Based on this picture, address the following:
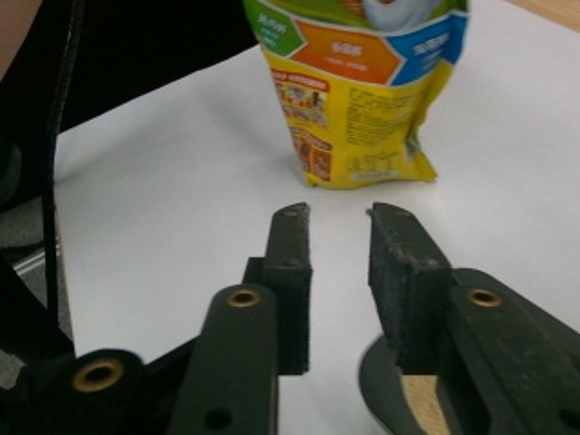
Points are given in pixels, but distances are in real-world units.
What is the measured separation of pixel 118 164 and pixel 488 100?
34.8 centimetres

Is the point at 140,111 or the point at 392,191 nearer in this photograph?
the point at 392,191

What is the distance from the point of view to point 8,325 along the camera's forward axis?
43.6 centimetres

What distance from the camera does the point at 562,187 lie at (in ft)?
0.868

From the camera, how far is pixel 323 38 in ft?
0.708

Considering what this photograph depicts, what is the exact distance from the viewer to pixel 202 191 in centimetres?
34.6

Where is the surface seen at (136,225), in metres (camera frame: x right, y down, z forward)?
(-0.129, 0.007, 0.339)

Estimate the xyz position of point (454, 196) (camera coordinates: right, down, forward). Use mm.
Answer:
(120, -15, 282)

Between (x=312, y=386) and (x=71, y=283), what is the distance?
8.32 inches

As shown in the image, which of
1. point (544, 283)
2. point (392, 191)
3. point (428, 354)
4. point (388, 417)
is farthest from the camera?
point (392, 191)

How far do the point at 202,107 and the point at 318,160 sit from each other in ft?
0.616

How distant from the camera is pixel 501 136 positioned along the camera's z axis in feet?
1.001

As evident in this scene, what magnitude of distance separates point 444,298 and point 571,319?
0.642ft

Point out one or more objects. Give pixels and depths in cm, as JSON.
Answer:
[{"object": "pouch", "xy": [361, 100], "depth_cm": 22.9}]

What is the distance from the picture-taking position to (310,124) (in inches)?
10.42

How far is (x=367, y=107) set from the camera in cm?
23.0

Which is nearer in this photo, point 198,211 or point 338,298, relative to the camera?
point 338,298

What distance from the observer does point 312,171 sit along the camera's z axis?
29.7cm
